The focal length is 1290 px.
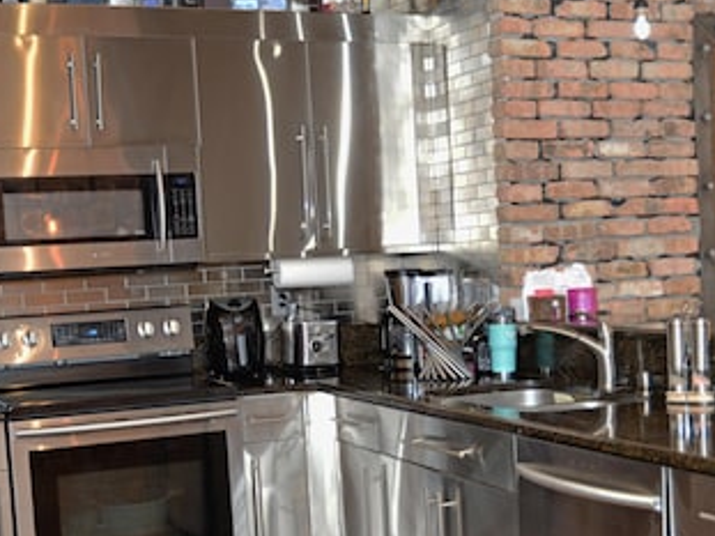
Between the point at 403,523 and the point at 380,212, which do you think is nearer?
the point at 403,523

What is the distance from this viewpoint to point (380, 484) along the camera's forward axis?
4281 mm

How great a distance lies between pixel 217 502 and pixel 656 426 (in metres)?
1.94

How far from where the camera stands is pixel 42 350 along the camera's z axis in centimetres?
492

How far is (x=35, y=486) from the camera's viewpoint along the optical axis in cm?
431

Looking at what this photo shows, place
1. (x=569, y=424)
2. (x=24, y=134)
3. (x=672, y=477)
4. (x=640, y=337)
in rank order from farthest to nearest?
(x=24, y=134), (x=640, y=337), (x=569, y=424), (x=672, y=477)

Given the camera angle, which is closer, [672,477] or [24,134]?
[672,477]

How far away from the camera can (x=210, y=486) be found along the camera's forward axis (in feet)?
14.9

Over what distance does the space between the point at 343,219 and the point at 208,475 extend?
115 centimetres

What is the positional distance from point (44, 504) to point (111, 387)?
580 mm

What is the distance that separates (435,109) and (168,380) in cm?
148

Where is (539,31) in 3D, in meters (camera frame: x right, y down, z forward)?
(0.66, -0.85, 4.69)

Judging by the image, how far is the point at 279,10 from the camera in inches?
197

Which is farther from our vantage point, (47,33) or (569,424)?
(47,33)

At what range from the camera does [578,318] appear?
455cm

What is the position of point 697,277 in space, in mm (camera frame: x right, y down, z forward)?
(1314, 34, 4944)

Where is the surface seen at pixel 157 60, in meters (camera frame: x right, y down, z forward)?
(-0.72, -0.75, 4.81)

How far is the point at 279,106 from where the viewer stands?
4.98 metres

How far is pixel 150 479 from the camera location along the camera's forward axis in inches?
176

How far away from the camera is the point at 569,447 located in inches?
122

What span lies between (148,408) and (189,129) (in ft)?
3.53

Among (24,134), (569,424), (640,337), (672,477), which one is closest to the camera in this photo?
(672,477)

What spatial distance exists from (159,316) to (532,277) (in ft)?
4.85
